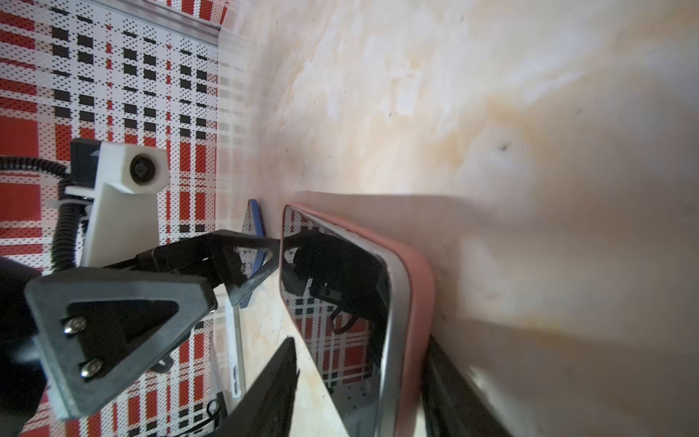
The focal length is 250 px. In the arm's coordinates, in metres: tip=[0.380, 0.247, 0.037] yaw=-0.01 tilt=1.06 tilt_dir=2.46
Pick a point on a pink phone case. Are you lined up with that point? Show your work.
Pink phone case: at (423, 325)
Spot straight below the gripper: (365, 348)
Error right in the image ≈ 0.026 m
Error up in the image ≈ 0.014 m
Image right, in the arm's axes = (cos(yaw), sin(yaw)) = (cos(-0.01), sin(-0.01)) = (1.000, -0.010)
Image up, in the arm's axes = (-sin(yaw), cos(yaw)) = (0.010, 1.000)
Move = error right × image right + error up × image up = 0.026 × (1.000, -0.010) + 0.014 × (0.010, 1.000) = (0.026, 0.014) m
Target = tip + move = (0.380, 0.247) + (0.026, 0.014) = (0.406, 0.261) m
Length of the move = √(0.026² + 0.014²) = 0.030 m
Lined up (within 0.02 m)? 0.030 ≥ 0.02, so no
